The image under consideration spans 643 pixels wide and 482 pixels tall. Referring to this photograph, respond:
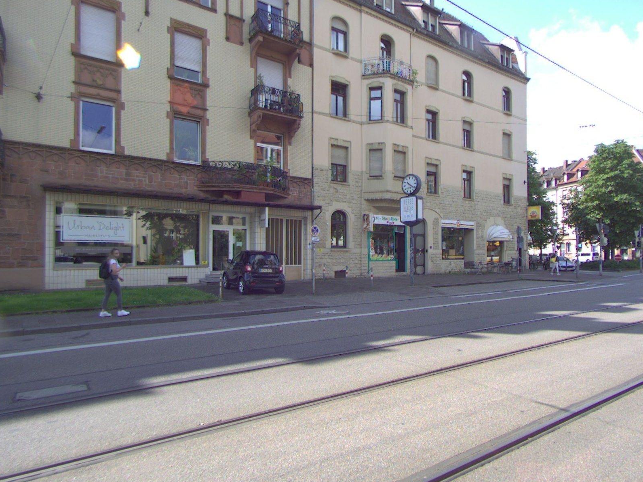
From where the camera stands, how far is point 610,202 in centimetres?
4421

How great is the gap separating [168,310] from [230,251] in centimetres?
881

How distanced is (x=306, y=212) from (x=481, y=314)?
40.4ft

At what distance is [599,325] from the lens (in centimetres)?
810

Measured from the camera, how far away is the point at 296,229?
814 inches

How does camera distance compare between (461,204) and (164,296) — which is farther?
(461,204)

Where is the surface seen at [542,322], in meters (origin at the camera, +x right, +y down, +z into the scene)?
(4.67, 1.65, 8.42)

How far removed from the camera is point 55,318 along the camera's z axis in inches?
351

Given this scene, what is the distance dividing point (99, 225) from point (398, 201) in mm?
12997

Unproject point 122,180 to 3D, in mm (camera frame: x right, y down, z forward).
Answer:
(-7913, -2296, 15783)

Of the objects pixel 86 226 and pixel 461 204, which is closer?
pixel 86 226

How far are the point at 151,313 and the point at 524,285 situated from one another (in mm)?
17428

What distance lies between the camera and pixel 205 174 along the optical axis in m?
17.7

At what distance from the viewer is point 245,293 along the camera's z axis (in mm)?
13762

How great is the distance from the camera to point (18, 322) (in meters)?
8.40

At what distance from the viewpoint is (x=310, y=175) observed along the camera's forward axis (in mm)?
21005

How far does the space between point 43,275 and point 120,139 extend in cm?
567

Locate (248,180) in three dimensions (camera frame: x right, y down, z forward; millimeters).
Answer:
(-3457, -2740, 18855)

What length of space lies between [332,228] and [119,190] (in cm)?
1380

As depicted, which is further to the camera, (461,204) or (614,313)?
(461,204)

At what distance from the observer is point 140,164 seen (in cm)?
1618

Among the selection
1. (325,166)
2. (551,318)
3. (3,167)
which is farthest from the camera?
(325,166)

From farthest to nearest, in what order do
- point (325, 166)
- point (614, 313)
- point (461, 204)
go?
1. point (461, 204)
2. point (325, 166)
3. point (614, 313)
